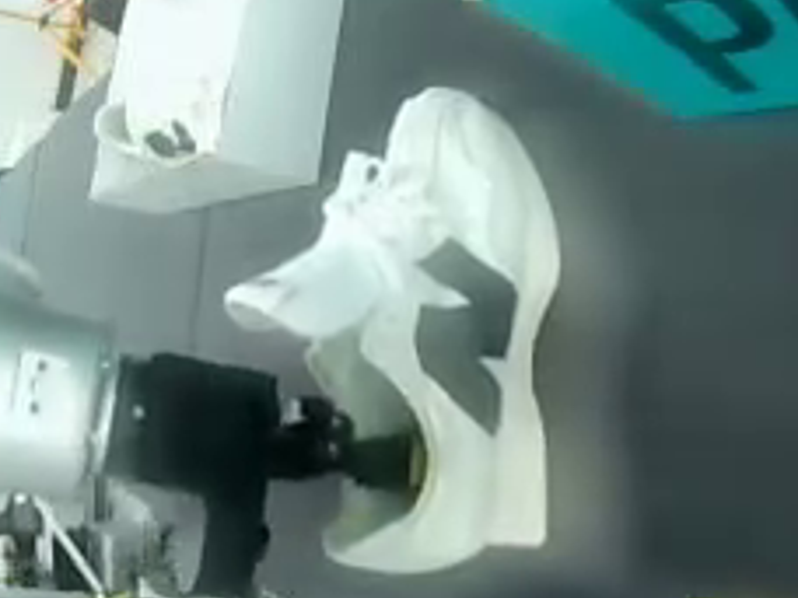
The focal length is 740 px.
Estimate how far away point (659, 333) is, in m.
0.366
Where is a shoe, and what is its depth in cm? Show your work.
Location: (421, 295)
Edge pixels: (348, 158), (507, 543)
Size in pixels = √((507 - 348)² + (543 - 158)²) = 417 px
Real size ≈ 24.1 cm
Distance = focal length · real size / size in pixels = 740 · 24.1 / 417 = 42.8 cm
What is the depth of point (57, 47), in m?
4.374
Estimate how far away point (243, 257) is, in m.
0.711
